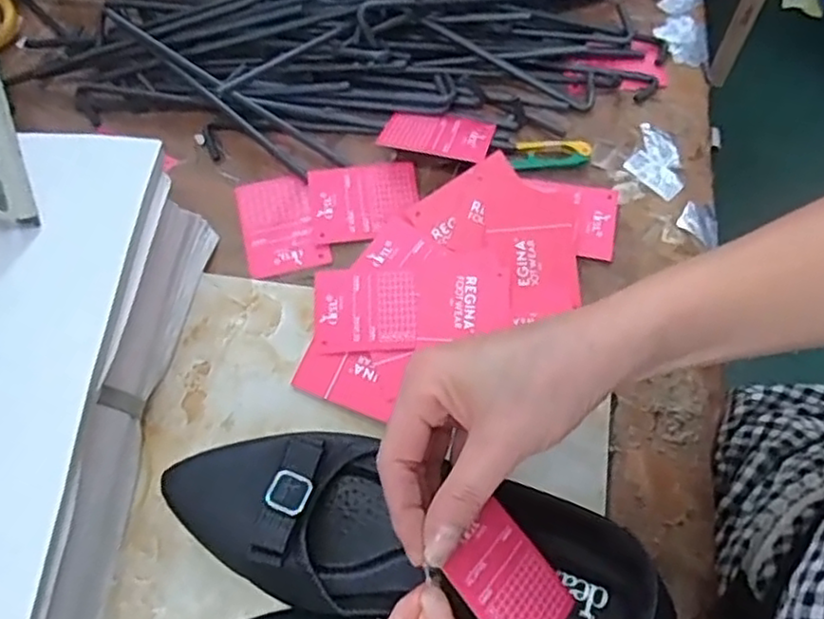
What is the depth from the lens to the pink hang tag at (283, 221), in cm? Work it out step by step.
Edges: (274, 178), (294, 272)
Actual size parallel to the image plane ≈ 6.5 cm
Size in pixels = √((294 - 274)² + (272 - 178)²) = 96 px
Focal length ≈ 690 px
Distance from the camera = focal length · actual size / size in pixels = 690 · 6.5 / 96 = 46.7 cm
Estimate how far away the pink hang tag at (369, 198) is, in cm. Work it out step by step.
Edges: (310, 209), (418, 196)
Actual size parallel to the image plane ≈ 7.4 cm
Size in pixels = √((418 - 310)² + (209 - 196)²) = 109 px
Distance from the camera = focal length · actual size / size in pixels = 690 · 7.4 / 109 = 46.8 cm
